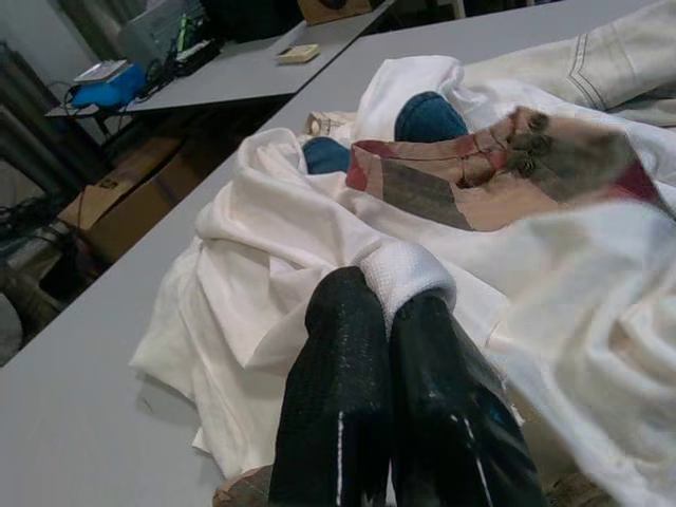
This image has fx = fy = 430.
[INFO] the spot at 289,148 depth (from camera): 14 inches
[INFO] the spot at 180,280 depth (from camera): 15 inches
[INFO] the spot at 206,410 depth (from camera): 11 inches
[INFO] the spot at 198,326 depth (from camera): 13 inches
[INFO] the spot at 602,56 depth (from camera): 15 inches
